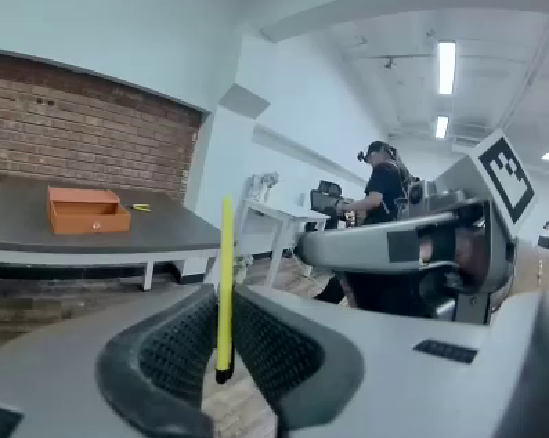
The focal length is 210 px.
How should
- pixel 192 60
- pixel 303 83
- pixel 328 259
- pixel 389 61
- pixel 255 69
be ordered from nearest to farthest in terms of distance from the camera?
pixel 328 259, pixel 192 60, pixel 255 69, pixel 303 83, pixel 389 61

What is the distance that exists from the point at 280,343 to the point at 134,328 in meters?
0.055

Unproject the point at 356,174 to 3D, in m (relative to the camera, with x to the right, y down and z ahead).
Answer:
(1.635, -0.833, 4.104)

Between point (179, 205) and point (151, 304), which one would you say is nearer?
point (151, 304)

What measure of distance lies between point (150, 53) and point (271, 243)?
2362mm

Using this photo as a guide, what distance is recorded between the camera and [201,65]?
3.851ft

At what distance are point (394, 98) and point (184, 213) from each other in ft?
15.255

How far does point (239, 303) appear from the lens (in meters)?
0.105

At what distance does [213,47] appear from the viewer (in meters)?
1.191

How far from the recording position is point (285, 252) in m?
3.048

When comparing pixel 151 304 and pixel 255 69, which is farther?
pixel 255 69

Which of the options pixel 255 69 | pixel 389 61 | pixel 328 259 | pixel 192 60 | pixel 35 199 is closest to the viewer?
pixel 328 259

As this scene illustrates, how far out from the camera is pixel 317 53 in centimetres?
221.3

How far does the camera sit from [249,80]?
129.4cm

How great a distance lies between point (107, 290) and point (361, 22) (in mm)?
3733

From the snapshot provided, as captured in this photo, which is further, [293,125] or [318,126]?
[318,126]

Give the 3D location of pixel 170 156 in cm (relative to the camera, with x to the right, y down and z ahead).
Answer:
(-75.9, -45.6, 136.0)

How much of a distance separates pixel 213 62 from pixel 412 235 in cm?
169.3

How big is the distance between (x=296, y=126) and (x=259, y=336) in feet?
7.931

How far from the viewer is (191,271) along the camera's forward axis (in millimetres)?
1623

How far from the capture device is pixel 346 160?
3572 mm

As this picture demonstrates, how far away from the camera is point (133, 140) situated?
110.5cm

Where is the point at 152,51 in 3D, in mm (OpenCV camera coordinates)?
(-711, -1042, 887)
